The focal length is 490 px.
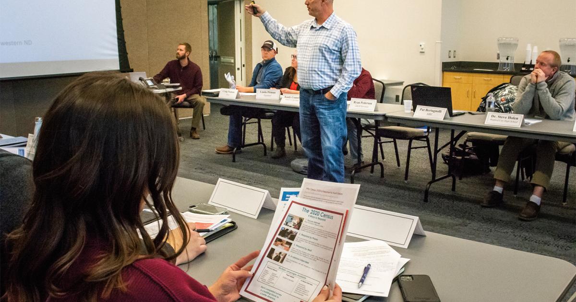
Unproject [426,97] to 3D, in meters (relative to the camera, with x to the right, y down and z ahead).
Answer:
(1.01, -0.39, 3.55)

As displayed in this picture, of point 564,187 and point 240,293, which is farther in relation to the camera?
point 564,187

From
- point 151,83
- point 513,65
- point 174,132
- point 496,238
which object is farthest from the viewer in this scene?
point 513,65

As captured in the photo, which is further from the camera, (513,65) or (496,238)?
(513,65)

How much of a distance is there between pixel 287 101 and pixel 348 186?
10.8 feet

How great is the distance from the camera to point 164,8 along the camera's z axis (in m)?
7.14

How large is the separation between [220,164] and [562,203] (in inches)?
116

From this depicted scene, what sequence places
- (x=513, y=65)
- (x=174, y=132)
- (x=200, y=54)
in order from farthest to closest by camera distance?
(x=200, y=54)
(x=513, y=65)
(x=174, y=132)

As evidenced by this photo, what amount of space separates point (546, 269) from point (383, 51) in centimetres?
605

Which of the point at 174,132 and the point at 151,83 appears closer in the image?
the point at 174,132

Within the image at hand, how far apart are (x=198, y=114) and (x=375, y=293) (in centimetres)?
531

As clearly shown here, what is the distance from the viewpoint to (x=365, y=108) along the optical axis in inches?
154

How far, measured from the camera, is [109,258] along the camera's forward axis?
2.33ft

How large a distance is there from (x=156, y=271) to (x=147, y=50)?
6.77m

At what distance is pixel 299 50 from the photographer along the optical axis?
11.1ft

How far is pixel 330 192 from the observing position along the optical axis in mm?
1049

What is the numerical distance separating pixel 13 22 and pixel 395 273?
3.84 m

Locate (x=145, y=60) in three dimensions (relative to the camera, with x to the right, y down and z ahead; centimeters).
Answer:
(-206, -131, 702)

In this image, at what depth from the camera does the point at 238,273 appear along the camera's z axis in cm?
107

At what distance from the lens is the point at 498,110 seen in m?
3.58

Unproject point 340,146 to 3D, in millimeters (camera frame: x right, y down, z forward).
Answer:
(369, -29, 3410)

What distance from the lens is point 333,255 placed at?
38.8 inches

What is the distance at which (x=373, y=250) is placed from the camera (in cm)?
127
